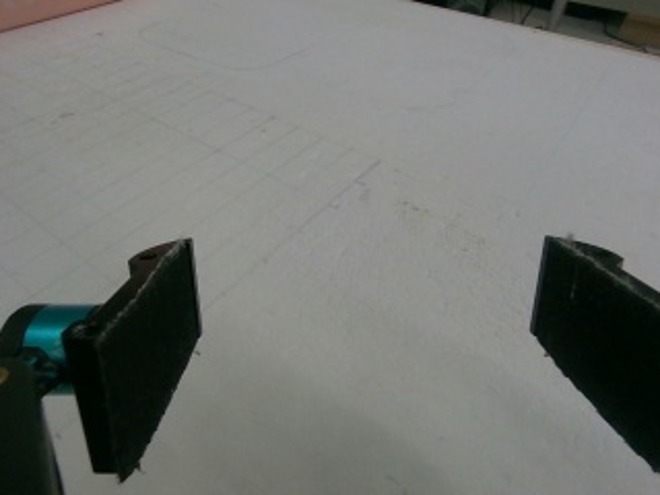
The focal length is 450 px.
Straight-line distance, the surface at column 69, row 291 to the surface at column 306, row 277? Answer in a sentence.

In the real scene, the surface at column 69, row 291 and the surface at column 306, row 277 are separated by 95 mm, point to point.

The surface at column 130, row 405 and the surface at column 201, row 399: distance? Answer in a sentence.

The distance from the surface at column 130, row 405 to the surface at column 201, row 399 is 81 mm.

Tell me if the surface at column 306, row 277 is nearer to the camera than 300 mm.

yep

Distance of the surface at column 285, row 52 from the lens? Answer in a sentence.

The distance between the camera and the surface at column 285, row 52 comes out to 356 mm.

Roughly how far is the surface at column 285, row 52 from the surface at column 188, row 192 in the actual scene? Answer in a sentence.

The distance of the surface at column 285, row 52 from the surface at column 188, row 192 is about 187 mm.

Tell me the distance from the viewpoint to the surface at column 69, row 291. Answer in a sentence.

The camera sees the surface at column 69, row 291 at a depth of 176 mm.

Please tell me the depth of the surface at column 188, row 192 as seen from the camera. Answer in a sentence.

Measured from the camera, the surface at column 188, row 192 is 223 mm away.

